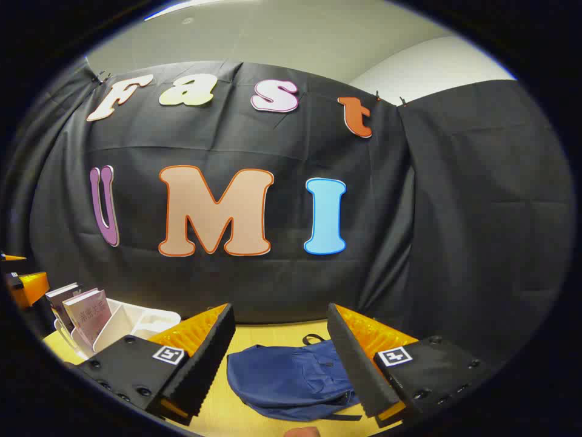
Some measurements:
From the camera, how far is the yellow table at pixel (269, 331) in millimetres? About 628 mm.
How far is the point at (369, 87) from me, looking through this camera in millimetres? About 1235 mm.
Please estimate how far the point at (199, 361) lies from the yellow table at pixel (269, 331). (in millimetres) About 703 mm.
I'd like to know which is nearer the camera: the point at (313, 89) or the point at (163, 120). The point at (163, 120).
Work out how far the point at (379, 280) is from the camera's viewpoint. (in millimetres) About 855 mm.
